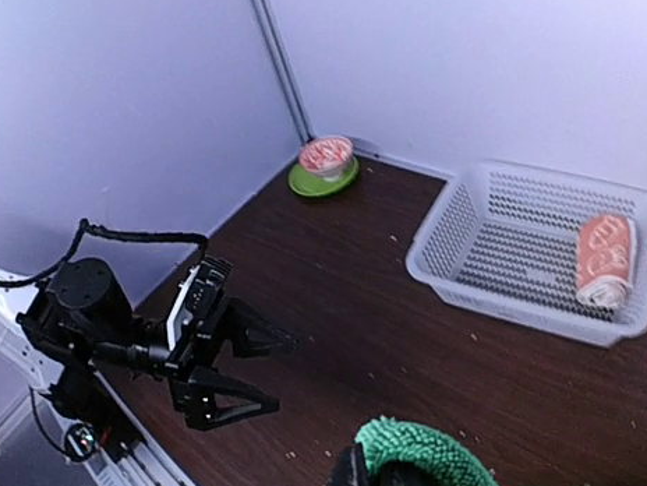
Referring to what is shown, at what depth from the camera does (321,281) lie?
816 millimetres

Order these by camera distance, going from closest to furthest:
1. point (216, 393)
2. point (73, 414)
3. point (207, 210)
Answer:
point (216, 393)
point (73, 414)
point (207, 210)

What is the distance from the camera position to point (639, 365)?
1.760ft

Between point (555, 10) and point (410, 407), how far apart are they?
588 millimetres

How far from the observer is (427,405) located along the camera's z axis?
0.608 m

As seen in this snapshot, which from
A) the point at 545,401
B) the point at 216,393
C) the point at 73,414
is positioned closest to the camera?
the point at 216,393

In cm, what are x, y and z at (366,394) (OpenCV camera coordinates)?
(5.8, 21.5, 64.6)

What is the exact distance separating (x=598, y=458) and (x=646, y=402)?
10.4cm

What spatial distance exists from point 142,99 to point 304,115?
430 millimetres

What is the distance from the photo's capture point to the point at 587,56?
1.835 ft

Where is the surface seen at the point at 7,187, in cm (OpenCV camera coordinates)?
(-53.9, -8.3, 67.8)

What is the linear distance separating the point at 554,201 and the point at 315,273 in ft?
1.395

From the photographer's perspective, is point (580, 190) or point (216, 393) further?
point (580, 190)

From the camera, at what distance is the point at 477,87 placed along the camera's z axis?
2.419ft

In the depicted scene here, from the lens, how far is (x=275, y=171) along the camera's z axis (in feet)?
3.758

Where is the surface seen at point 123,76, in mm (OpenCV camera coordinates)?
(-371, -296, 775)

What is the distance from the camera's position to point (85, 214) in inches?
31.99

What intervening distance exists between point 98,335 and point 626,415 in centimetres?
62.3

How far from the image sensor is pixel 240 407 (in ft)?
1.313

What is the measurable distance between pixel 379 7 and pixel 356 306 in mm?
515

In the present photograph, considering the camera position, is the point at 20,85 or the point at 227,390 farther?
the point at 20,85

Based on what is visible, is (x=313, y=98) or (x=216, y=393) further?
(x=313, y=98)

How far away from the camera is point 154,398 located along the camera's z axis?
0.735 m
